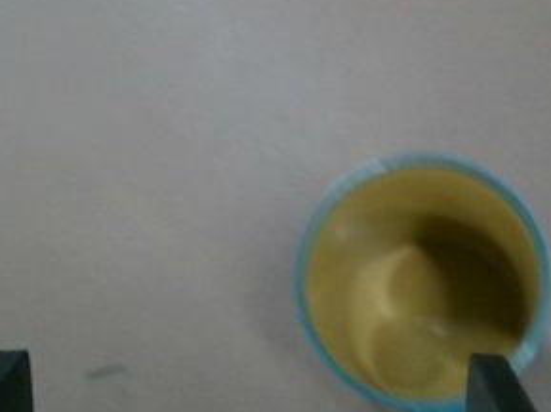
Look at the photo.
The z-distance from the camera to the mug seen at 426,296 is thirty-three centimetres.
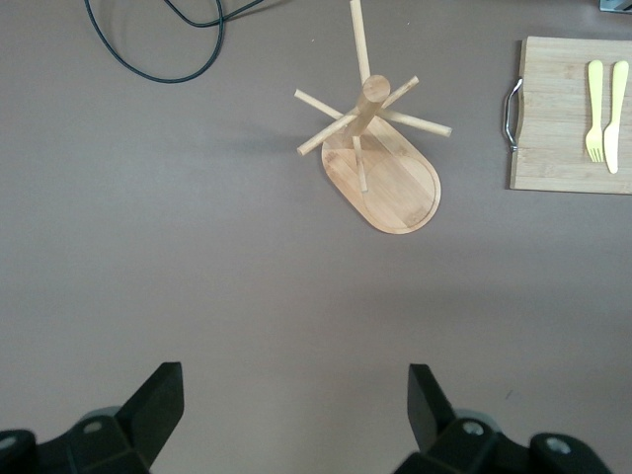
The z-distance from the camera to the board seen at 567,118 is sixty-one centimetres.
